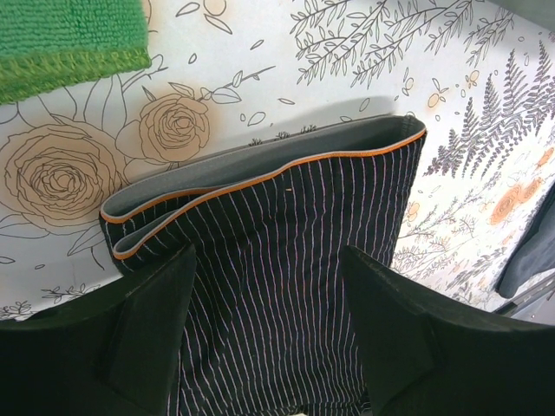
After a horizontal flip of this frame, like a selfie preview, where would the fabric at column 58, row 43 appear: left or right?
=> right
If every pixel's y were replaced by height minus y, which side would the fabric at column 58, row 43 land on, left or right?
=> left
